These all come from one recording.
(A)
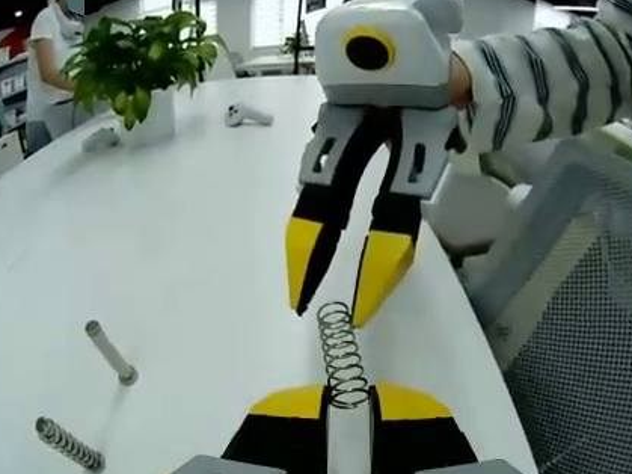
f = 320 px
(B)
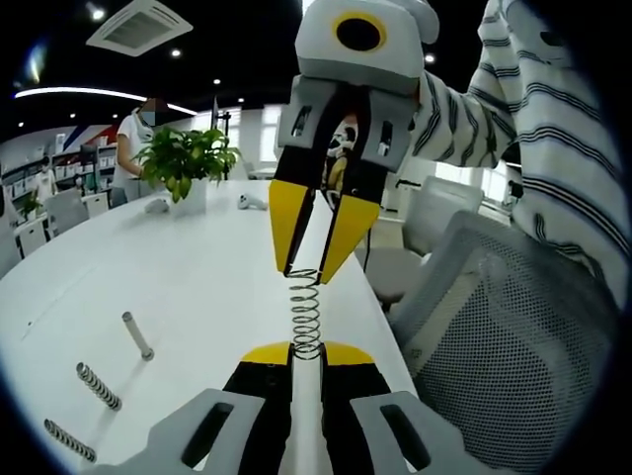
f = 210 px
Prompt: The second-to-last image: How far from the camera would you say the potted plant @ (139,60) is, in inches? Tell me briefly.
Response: 20.2in or so.

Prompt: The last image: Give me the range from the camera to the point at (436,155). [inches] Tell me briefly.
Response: It's 8.2in away.

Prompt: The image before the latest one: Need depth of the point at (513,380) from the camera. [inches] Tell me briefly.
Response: It's 8.1in away.

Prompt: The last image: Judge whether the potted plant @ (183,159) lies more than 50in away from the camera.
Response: nope

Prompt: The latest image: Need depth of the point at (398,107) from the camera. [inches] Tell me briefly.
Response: It's about 4.0in away.

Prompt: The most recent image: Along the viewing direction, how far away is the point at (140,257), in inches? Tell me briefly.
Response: 13.6in from the camera.

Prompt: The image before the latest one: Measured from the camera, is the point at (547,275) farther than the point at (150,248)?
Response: nope

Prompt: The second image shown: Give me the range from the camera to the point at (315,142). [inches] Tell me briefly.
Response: Roughly 4.2in from the viewpoint.

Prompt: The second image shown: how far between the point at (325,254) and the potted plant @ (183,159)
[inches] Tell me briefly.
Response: Roughly 26.3in in a straight line.

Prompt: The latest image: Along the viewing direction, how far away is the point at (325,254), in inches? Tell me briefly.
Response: I'd estimate 4.1in.

